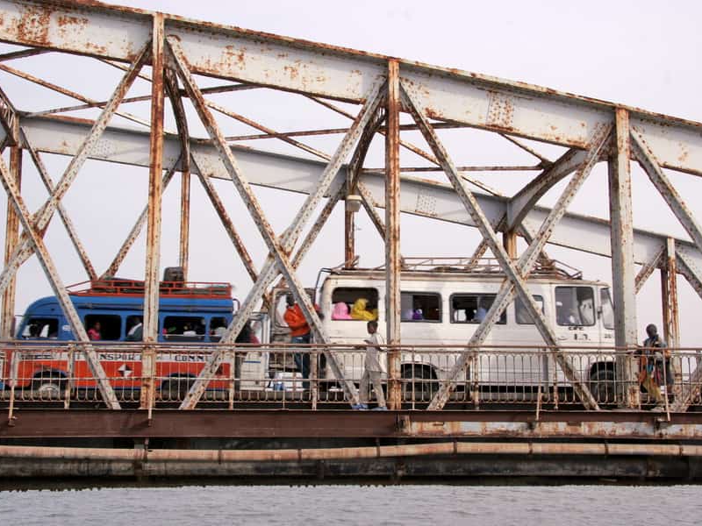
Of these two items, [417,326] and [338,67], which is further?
[417,326]

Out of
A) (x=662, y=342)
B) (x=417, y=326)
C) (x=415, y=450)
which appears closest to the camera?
(x=415, y=450)

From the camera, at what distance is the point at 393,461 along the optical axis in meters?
12.6

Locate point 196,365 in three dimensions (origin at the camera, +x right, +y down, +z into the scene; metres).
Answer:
(-3.26, 2.17, 18.50)

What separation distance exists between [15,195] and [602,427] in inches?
384

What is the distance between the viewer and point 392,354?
44.8ft

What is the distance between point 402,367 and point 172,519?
20.1 ft

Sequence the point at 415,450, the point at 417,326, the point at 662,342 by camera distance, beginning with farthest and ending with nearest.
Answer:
the point at 417,326, the point at 662,342, the point at 415,450

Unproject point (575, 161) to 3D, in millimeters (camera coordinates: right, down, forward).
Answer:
(4532, -2049, 17679)

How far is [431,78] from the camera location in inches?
600

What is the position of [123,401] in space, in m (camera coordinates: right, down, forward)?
(-3.57, 2.18, 13.67)

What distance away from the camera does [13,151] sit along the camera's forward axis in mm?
20024

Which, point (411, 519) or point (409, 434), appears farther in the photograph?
point (411, 519)

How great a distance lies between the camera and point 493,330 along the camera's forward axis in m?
19.0

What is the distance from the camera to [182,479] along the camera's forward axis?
12433 millimetres

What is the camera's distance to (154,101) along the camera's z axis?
548 inches

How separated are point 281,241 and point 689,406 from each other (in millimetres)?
7388

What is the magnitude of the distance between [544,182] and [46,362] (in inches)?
458

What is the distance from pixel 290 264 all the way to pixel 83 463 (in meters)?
4.27

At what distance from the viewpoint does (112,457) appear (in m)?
11.9

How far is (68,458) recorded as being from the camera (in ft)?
38.6

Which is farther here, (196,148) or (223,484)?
(196,148)

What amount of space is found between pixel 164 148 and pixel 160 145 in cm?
757
